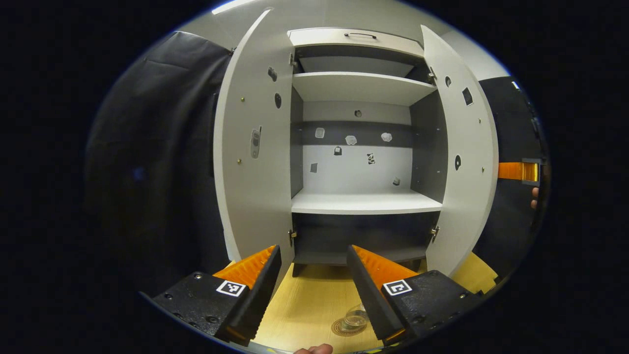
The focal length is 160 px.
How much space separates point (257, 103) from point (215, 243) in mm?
805

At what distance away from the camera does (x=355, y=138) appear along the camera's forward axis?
627 mm

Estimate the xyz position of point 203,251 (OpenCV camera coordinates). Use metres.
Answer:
(-0.573, 0.426, 0.579)

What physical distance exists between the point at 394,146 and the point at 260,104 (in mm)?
584

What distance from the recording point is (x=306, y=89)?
19.39 inches

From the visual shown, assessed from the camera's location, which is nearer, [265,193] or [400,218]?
[265,193]

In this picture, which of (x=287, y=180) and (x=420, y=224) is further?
(x=420, y=224)

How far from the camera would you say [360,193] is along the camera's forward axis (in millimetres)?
572

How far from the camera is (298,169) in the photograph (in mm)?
586

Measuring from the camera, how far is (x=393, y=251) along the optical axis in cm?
43.0

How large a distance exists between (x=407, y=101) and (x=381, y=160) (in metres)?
0.33

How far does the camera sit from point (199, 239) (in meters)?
0.57

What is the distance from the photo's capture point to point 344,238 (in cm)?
54.8

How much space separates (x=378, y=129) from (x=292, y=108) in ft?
1.24

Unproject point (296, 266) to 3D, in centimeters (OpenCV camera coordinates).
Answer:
(-6.7, 37.8, 50.9)

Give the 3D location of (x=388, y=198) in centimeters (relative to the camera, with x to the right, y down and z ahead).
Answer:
(25.2, 7.6, 48.2)

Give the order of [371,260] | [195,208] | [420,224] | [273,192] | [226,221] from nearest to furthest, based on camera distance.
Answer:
[371,260] → [226,221] → [273,192] → [420,224] → [195,208]

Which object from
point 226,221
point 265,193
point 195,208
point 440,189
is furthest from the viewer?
point 195,208

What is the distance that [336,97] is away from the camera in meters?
0.57

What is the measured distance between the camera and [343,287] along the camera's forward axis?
415mm

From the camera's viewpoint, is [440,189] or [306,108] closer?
[440,189]

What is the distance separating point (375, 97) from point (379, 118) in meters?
0.11

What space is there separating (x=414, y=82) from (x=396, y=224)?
0.65 m
